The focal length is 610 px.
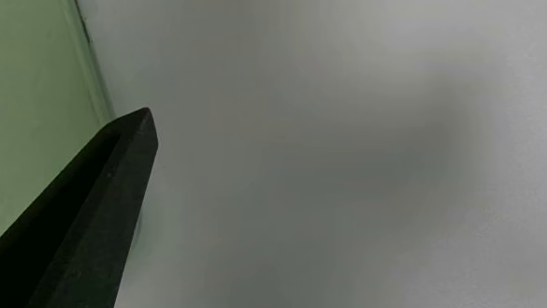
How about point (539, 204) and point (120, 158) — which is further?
point (539, 204)

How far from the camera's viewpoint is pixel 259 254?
24.5 cm

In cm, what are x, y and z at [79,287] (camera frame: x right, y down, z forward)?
(-2.5, 1.8, 8.3)

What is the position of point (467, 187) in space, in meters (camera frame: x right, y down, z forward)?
(0.073, 0.013, 0.221)

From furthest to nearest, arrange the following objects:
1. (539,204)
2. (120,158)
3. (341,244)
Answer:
(341,244), (539,204), (120,158)

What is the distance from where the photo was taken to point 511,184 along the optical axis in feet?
0.709

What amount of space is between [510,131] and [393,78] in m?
0.048

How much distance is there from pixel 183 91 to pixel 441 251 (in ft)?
0.395

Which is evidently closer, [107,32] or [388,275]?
[388,275]

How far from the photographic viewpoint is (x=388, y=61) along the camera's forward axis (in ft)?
0.745

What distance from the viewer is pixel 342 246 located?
0.235m

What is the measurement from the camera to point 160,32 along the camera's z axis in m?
0.253

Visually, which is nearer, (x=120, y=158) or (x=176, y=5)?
(x=120, y=158)

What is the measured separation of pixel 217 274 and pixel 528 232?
0.405ft

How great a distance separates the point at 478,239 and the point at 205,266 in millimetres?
110

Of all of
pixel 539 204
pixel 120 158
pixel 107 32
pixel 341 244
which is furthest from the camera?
pixel 107 32

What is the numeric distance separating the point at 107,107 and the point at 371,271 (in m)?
0.128

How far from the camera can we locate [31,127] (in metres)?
0.269

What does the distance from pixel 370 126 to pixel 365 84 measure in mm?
16

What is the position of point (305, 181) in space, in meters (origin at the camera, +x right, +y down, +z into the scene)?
(0.013, 0.011, 0.238)

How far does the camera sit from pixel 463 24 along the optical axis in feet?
0.718

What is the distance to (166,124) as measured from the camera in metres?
0.254

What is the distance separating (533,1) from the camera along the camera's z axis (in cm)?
21.1
